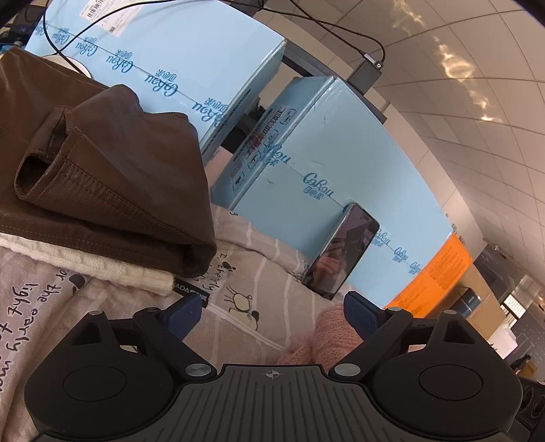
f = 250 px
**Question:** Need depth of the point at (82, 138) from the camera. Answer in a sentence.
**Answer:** The camera sees the point at (82, 138) at a depth of 11.0 centimeters.

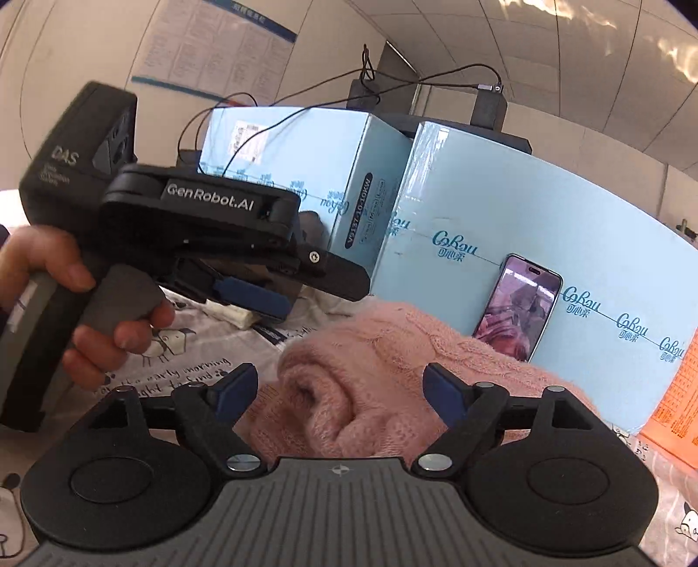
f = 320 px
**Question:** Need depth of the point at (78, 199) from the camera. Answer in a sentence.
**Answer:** The camera sees the point at (78, 199) at a depth of 9.2 centimeters.

